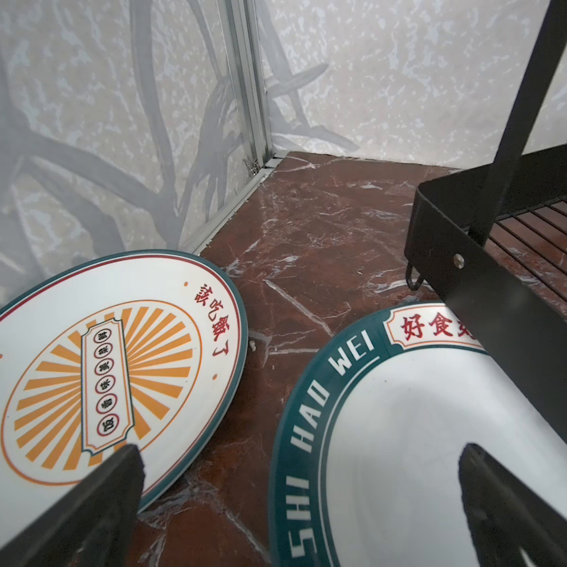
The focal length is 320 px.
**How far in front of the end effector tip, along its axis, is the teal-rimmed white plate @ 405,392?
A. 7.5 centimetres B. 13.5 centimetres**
A

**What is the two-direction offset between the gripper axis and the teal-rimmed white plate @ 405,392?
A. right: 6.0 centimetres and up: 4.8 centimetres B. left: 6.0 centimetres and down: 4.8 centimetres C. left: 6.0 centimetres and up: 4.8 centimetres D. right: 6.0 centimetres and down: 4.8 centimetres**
D

